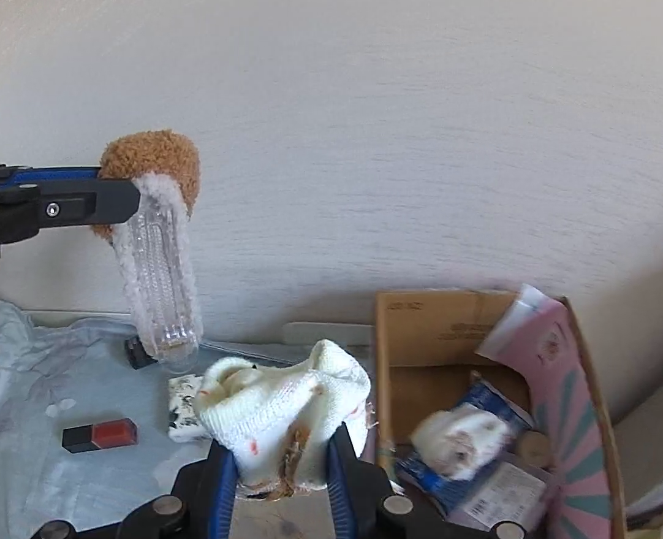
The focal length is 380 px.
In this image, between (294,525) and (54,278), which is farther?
(54,278)

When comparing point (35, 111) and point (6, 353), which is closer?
point (35, 111)

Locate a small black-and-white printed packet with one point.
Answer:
(183, 409)

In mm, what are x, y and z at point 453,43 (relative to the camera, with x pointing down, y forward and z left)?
(-135, 184, -75)

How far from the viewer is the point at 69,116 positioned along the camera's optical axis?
0.673ft

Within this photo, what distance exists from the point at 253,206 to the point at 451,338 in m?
0.192

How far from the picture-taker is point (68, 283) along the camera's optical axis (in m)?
0.315

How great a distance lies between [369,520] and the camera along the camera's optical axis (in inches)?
2.65

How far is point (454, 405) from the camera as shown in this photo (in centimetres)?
28.5

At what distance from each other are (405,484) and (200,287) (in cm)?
23.7

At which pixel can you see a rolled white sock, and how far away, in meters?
(288, 402), 0.099 meters

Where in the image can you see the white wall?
[339,102]

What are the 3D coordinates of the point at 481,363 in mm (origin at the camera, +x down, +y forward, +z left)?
(81, 319, -140)

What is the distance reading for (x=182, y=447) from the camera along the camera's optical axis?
0.277 meters

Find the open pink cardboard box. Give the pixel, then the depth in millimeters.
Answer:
(578, 384), 222 millimeters

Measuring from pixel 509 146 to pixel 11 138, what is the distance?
367 millimetres

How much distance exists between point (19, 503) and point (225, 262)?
319 mm

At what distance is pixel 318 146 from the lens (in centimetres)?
23.3

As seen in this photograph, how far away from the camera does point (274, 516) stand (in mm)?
236

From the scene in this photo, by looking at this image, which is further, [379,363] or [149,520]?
[379,363]

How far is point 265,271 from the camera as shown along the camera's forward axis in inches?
11.96
